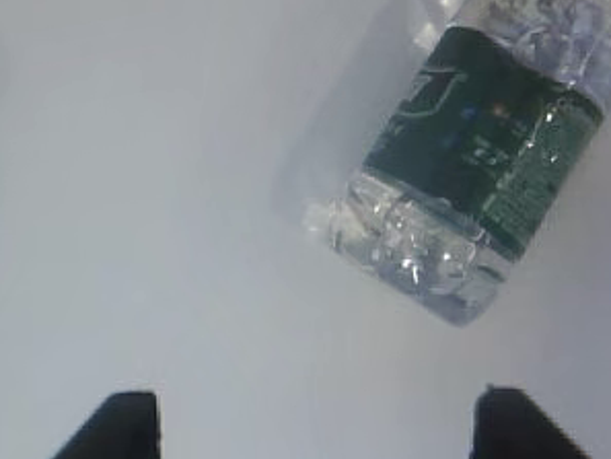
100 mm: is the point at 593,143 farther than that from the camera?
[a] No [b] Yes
[b] Yes

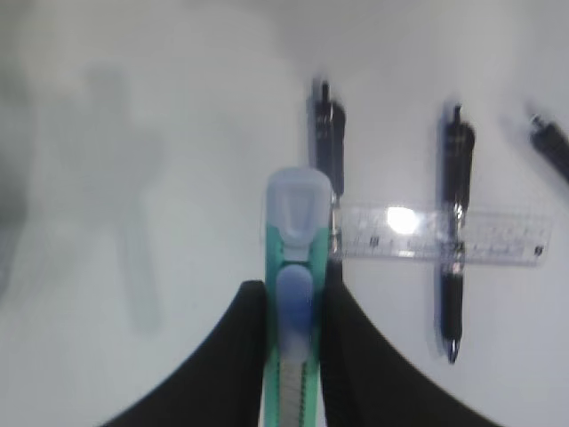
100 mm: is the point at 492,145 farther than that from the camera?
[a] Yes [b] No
[a] Yes

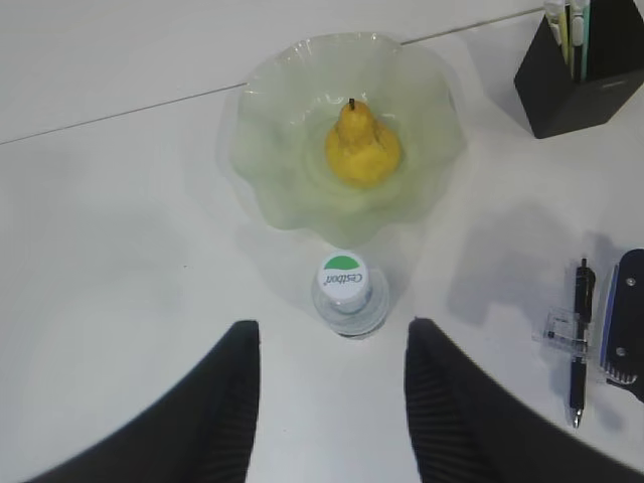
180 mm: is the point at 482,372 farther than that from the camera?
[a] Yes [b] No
[b] No

